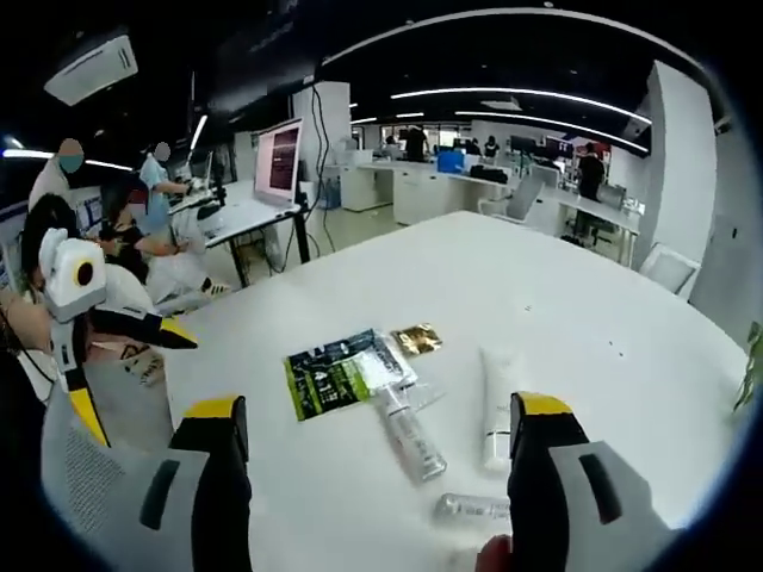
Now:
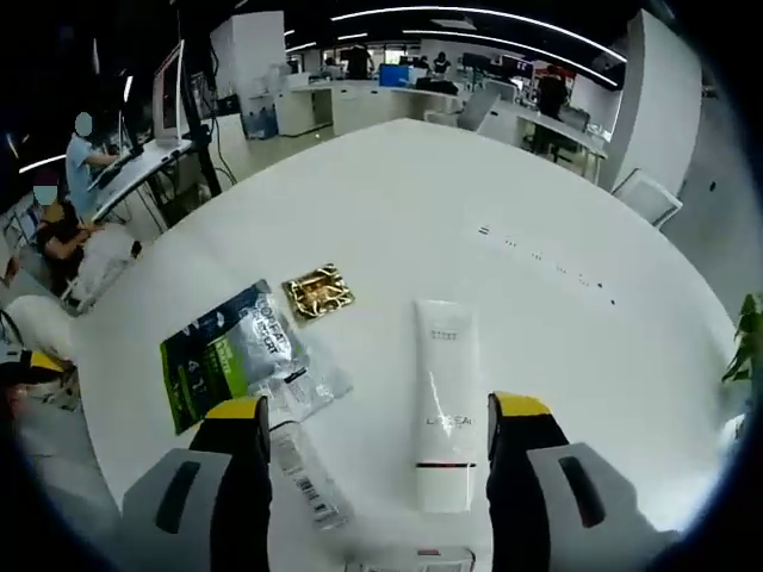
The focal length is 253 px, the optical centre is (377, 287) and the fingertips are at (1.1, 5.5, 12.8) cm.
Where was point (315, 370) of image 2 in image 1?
[421, 384]
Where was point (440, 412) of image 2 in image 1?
[502, 404]
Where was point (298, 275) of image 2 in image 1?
[403, 328]
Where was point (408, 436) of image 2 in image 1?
[479, 427]
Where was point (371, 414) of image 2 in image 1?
[457, 410]
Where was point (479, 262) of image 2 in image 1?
[526, 326]
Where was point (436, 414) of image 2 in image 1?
[502, 403]
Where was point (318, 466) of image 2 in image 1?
[426, 436]
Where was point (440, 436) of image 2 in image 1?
[502, 417]
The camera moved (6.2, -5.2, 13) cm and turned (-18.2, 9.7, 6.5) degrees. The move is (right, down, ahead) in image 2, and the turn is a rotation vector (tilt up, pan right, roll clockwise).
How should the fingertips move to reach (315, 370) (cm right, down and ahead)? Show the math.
In image 1: (421, 384)
Lens distortion: small
Without the rotation = (421, 384) rotated by (18.2, -9.7, -6.5) degrees = (382, 296)
Parallax in y = 296 − 370 = -74 px
Pixels from centre = 296 − 287 = 9 px
Depth = (focal length × move down − pixels from centre × move ahead) ÷ parallax = (253 × (-5.2) − 9 × 13) ÷ (-74) = (-1315.6 − 117) ÷ (-74) = -1432.6 ÷ (-74) = 19.4 cm
Right of the camera ≈ -5.1 cm
Down from the camera ≈ 6.8 cm
From the fingertips = (right, down, depth) − fingertips = (-5.1, 6.8, 19.4) − (1.1, 5.5, 12.8) = (-6.2, 1.3, 6.6) cm
If I closed now, would that point be between the fingertips? no
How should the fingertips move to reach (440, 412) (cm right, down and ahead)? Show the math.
In image 1: (502, 404)
Lens distortion: too large to triangulate
Depth ≈ 15.8 cm
Right of the camera ≈ 4.4 cm
Down from the camera ≈ 8.9 cm
From the fingertips = (right, down, depth) − fingertips = (4.4, 8.9, 15.8) − (1.1, 5.5, 12.8) = (3.3, 3.4, 3.0) cm
If I closed now, would that point be between the fingertips? no
